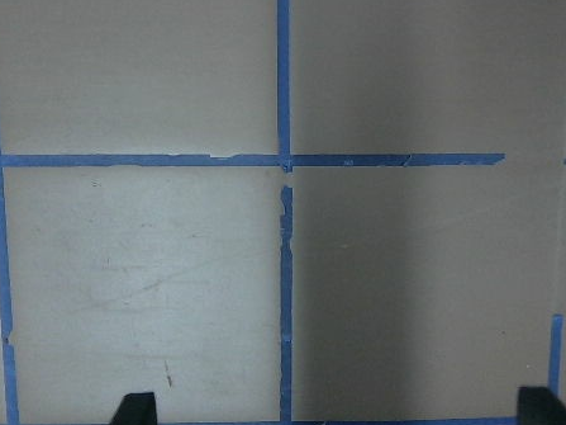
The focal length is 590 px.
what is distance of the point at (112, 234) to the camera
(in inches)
Relative to the camera, the point at (112, 234) sits at a depth of 19.7 inches.
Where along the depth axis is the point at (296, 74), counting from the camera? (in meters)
The camera is separated from the point at (296, 74) by 0.479 meters.
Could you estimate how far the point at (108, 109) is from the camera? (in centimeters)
The point at (108, 109) lies at roughly 48.1 centimeters from the camera.
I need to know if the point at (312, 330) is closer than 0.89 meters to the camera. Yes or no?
Yes.
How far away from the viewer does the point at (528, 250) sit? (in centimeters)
Measured from the camera, the point at (528, 250) is 51.1 centimeters away.
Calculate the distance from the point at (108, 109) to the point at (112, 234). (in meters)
The distance from the point at (108, 109) to the point at (112, 234) is 0.105 meters.
